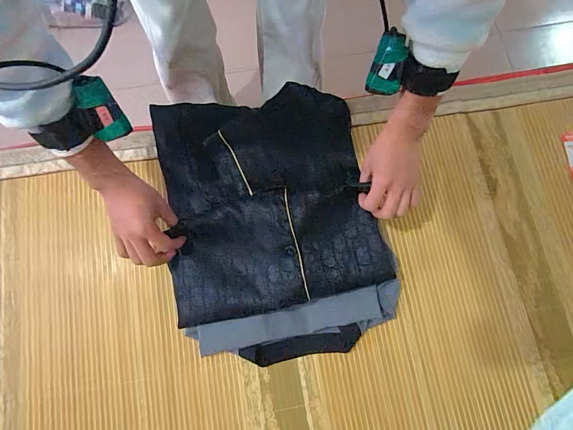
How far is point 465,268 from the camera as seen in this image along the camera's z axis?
573 millimetres

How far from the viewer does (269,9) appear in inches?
24.76

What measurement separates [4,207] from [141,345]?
339 mm

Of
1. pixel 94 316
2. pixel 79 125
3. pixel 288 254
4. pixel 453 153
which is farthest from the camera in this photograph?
pixel 453 153

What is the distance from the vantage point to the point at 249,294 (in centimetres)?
49.9

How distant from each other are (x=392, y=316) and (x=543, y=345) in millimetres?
256

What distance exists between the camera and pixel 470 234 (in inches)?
22.97

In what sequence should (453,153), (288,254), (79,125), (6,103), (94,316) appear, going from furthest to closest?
(453,153) → (94,316) → (288,254) → (79,125) → (6,103)

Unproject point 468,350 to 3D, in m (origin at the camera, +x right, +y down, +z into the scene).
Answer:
(0.296, 0.220, 0.541)

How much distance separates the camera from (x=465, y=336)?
547mm

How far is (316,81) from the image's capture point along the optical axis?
2.565 feet

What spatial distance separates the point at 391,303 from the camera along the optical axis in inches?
21.20

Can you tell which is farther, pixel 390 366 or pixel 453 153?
pixel 453 153

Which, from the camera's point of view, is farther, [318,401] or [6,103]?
[318,401]

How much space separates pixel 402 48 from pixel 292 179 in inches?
10.19

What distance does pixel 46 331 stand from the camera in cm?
53.6

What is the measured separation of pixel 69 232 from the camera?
57.3cm

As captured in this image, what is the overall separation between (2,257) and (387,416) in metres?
0.68

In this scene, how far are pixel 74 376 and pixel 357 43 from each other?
3.272 ft

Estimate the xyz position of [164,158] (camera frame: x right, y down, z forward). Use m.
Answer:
(-0.212, -0.097, 0.575)

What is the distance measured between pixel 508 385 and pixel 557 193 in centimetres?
34.8

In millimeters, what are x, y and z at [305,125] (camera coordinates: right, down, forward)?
(33, -159, 592)

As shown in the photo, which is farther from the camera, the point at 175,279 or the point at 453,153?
the point at 453,153
